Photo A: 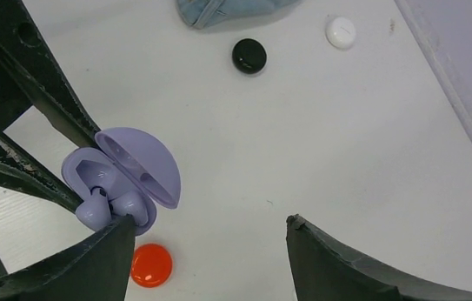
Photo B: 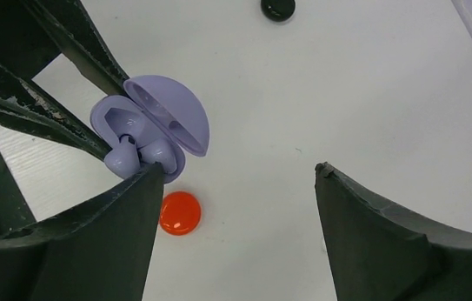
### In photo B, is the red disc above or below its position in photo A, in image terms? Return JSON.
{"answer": "above"}

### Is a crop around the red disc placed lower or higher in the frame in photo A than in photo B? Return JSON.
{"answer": "lower"}

